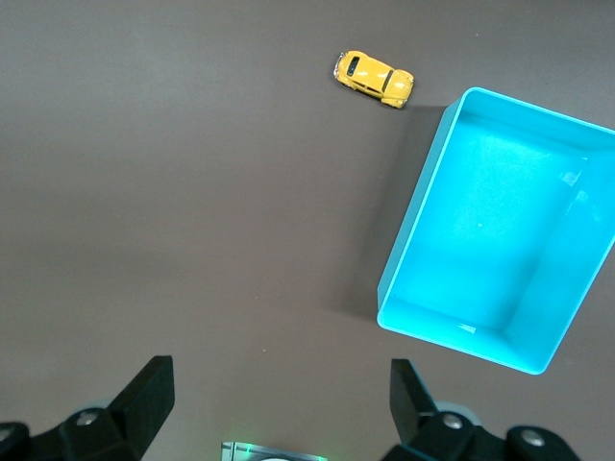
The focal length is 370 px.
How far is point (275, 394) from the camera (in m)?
0.65
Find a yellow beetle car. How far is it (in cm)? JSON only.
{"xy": [373, 79], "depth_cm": 50.2}
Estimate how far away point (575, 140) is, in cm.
49.3
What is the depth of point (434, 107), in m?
0.53
